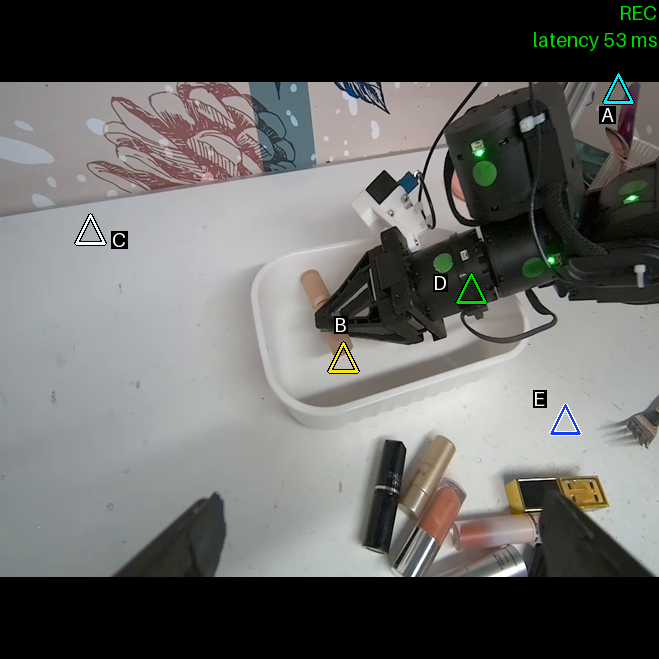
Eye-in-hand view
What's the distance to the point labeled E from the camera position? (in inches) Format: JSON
{"answer_in": 12}
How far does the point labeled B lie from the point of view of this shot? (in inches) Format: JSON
{"answer_in": 14}
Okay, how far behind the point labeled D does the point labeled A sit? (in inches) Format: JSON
{"answer_in": 13}
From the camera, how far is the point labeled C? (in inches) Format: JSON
{"answer_in": 18}
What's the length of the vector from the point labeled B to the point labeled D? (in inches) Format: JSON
{"answer_in": 6}
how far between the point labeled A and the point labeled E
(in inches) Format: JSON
{"answer_in": 26}
